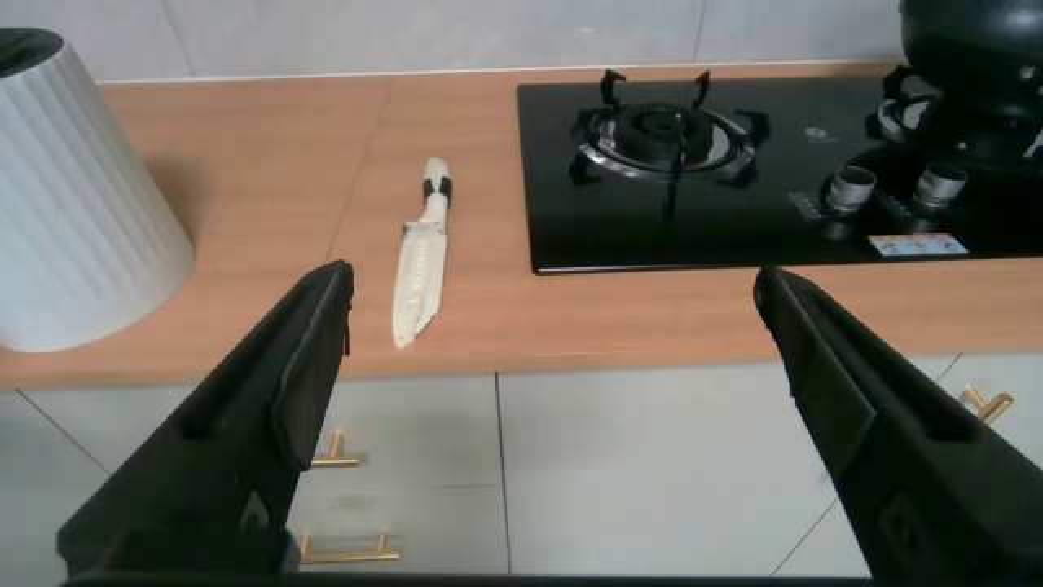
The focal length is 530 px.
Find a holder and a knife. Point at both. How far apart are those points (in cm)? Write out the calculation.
Holder: at (74, 196), depth ≈ 36.2 cm
Knife: at (421, 261), depth ≈ 47.1 cm
Difference in the image plane ≈ 22.2 cm
Depth difference = 47.1 - 36.2 = 10.9 cm
Distance = sqrt(difference in the image plane^2 + depth difference^2) = sqrt(22.2^2 + 10.9^2) = 24.7 cm
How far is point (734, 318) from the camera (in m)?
0.445
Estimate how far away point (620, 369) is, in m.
0.423
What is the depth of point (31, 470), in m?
0.521
